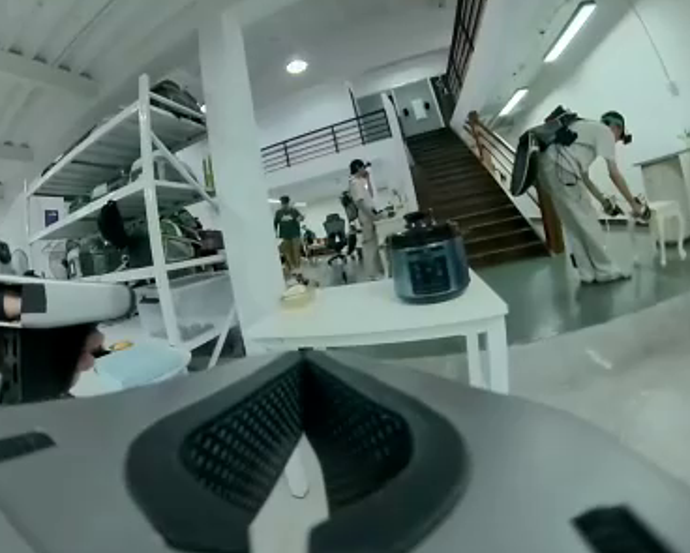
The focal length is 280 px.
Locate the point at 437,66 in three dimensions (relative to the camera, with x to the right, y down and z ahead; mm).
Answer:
(2756, -5537, 6274)

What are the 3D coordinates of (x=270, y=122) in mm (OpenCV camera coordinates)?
(-2076, -4368, 7073)

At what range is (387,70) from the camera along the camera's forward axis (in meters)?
6.49

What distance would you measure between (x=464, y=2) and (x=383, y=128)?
401.4 cm

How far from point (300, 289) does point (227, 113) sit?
111.8cm

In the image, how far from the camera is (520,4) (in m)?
1.83

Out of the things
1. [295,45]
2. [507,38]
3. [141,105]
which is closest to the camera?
[141,105]

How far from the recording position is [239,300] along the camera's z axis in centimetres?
157.0

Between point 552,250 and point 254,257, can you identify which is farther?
point 552,250

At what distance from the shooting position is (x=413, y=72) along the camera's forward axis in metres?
6.47

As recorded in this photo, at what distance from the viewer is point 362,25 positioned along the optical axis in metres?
5.22

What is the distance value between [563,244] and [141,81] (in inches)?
155.62

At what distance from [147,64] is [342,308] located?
7.625 feet

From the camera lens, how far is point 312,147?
7029 mm

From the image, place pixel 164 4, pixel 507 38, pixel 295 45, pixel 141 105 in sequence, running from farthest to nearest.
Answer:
pixel 295 45, pixel 507 38, pixel 164 4, pixel 141 105

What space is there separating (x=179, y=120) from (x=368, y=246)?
282.7 cm

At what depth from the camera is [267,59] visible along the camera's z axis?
17.481 feet

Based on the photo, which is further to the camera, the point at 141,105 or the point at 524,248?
the point at 524,248

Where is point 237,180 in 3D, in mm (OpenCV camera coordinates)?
(-599, -521, 1431)

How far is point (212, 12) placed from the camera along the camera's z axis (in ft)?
4.03

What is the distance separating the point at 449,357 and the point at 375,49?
7202mm

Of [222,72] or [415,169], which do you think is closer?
[222,72]

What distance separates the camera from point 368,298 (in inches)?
44.57
